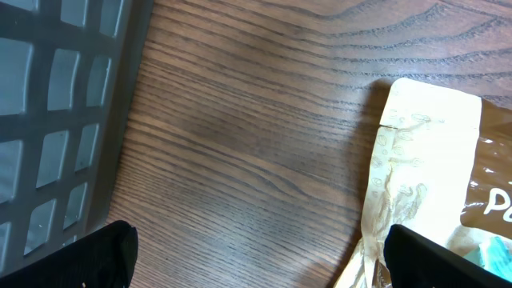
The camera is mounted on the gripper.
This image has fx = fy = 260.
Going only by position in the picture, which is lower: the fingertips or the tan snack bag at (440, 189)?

the fingertips

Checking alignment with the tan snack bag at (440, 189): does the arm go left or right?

right

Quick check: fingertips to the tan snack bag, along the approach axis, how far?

3.0 cm

